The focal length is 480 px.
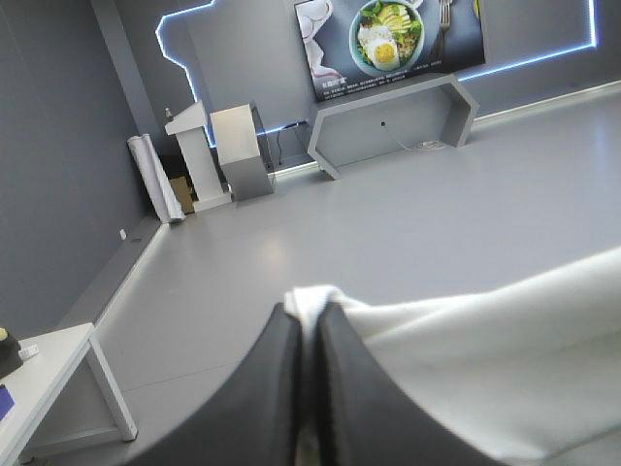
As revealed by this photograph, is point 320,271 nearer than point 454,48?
Yes

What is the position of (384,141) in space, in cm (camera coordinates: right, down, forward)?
(90.4, -78.7, 555.8)

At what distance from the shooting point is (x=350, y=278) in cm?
314.3

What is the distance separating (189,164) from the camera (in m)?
5.70

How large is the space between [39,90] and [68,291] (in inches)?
60.17

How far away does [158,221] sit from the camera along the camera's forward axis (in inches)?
218.64

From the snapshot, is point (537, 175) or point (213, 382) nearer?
point (213, 382)

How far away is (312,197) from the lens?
4983 millimetres

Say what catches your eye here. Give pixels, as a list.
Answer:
- T-shirt (485, 335)

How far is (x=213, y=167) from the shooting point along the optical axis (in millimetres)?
5742

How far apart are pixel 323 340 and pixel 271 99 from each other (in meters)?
5.68

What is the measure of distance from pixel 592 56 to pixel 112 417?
5.95 metres

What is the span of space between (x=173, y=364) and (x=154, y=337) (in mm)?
408

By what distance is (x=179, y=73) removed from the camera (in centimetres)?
547.7

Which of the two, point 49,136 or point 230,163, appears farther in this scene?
point 230,163

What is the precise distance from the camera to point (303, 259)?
11.895 feet

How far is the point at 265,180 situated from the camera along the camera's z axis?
217.04 inches

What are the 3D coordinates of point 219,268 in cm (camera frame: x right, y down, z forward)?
(-70.8, 48.5, 390.9)
